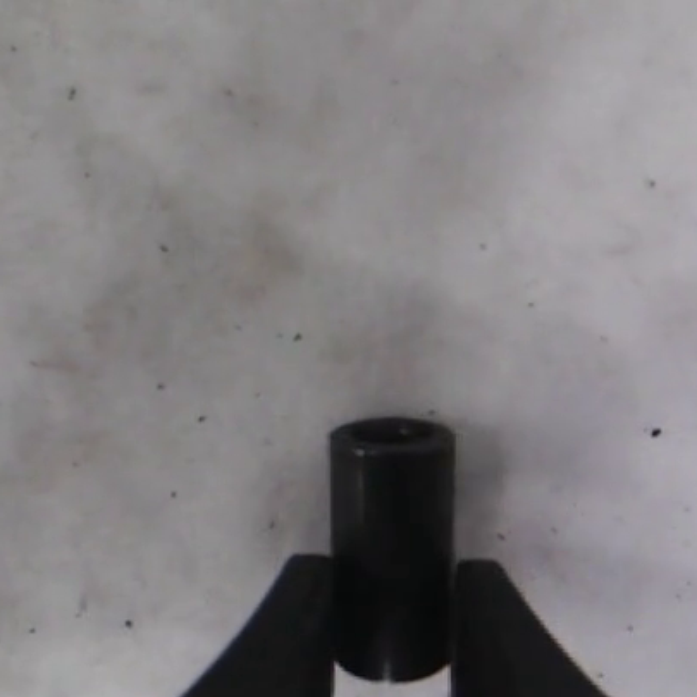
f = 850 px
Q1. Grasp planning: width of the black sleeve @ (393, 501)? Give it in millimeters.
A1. 17 millimeters

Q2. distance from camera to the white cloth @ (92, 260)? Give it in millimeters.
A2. 123 millimeters

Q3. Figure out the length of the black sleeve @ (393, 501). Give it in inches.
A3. 1.4 inches

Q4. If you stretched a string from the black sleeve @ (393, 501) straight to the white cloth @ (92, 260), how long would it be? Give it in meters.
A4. 0.056 meters

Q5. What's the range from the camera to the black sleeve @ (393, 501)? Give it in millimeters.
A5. 111 millimeters

